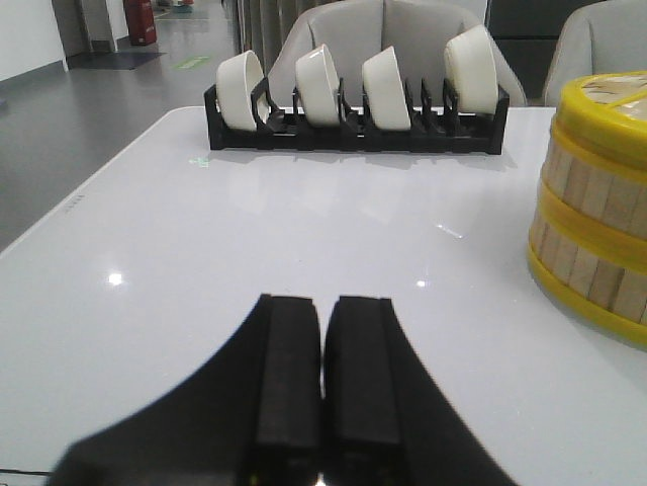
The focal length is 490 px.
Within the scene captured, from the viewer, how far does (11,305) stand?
0.400 m

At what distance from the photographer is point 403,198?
56.2 cm

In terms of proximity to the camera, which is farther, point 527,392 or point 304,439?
point 527,392

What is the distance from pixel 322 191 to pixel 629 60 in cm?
76.7

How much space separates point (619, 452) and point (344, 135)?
49.2 centimetres

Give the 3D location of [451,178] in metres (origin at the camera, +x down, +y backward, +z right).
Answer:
(-0.051, -0.610, 0.156)

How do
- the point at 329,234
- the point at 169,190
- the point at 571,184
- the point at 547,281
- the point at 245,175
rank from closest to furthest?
the point at 571,184 → the point at 547,281 → the point at 329,234 → the point at 169,190 → the point at 245,175

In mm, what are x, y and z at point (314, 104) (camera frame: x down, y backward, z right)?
(-158, -676, -13)

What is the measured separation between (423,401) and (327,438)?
0.017m

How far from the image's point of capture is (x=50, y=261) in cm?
45.6

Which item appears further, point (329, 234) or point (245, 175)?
point (245, 175)

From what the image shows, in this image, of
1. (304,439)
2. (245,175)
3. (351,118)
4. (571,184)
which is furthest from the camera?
(351,118)

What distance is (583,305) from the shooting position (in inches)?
14.62

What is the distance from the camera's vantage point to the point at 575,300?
1.236ft

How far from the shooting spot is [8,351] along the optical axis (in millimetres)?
354

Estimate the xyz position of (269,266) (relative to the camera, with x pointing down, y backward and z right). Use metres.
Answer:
(0.041, -0.445, -0.049)

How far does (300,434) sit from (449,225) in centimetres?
45.5

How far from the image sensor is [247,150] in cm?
70.2

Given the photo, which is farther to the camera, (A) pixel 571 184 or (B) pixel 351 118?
(B) pixel 351 118

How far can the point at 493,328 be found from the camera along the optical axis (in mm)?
369

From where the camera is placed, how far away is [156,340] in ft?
1.188

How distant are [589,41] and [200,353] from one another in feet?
3.163

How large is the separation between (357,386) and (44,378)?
32.3cm
